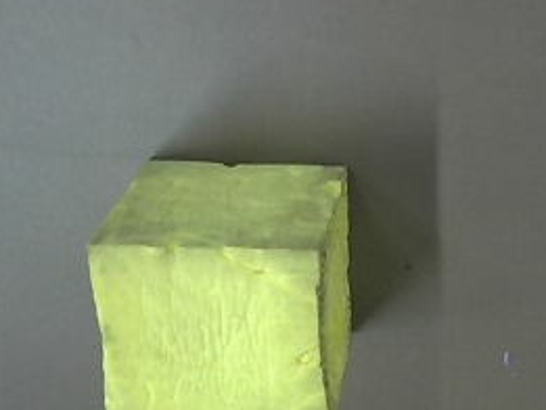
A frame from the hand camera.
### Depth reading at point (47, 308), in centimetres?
about 33.3 cm

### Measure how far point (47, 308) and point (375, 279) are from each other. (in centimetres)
about 10.9 cm

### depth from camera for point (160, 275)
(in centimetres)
about 25.1 cm

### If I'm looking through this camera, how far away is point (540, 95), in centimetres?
about 27.4 cm

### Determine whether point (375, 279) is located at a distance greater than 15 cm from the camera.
yes

